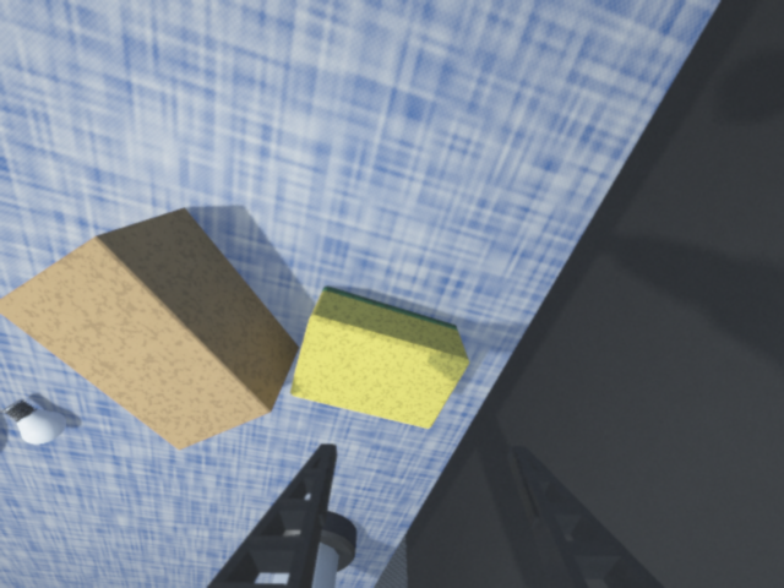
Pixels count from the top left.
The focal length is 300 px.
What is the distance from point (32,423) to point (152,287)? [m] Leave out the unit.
0.203
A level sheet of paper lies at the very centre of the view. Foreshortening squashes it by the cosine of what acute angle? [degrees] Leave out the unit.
27
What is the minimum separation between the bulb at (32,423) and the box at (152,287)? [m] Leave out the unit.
0.128
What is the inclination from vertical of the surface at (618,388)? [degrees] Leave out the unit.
0
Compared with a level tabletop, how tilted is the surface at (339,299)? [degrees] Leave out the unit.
89
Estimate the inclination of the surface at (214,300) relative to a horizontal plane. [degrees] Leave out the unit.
90
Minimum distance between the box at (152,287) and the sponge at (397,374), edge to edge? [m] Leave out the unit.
0.004
